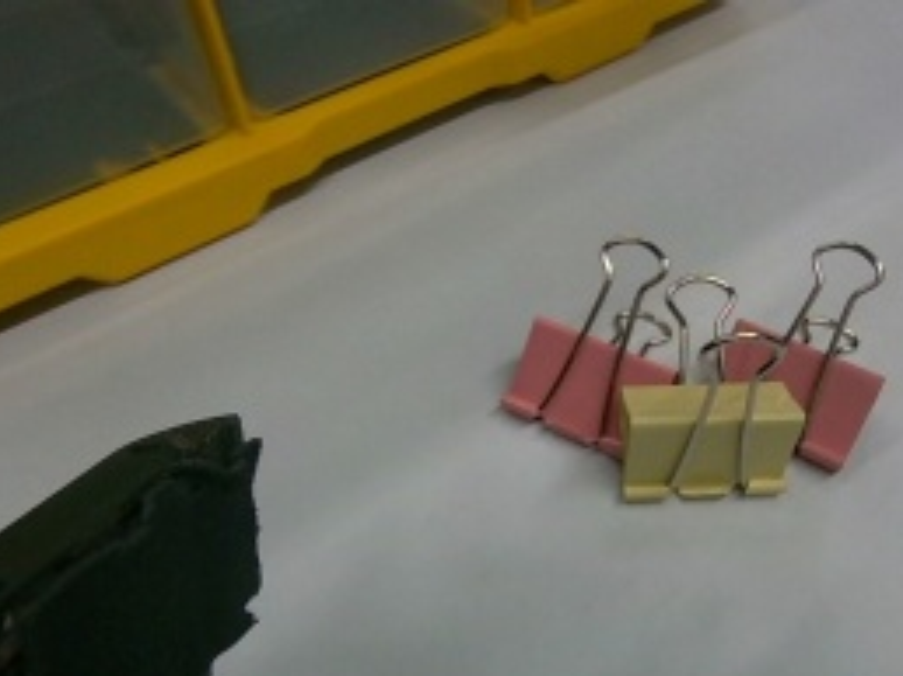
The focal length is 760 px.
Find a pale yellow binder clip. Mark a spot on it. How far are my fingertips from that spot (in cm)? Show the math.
Where the fingertips would meet: at (621, 471), depth ≈ 11.4 cm
Pale yellow binder clip: at (708, 432), depth ≈ 18.4 cm
Forward = object depth − fingertip depth = 18.4 − 11.4 = 7.0 cm
Right of the fingertips ≈ 2.7 cm
Down from the fingertips ≈ -0.5 cm
Distance = √(forward² + right² + down²) = √(7.0² + 2.7² + (-0.5)²) = 7.5 cm
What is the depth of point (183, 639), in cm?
7.4
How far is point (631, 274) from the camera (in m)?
0.249
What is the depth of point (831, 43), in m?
0.348
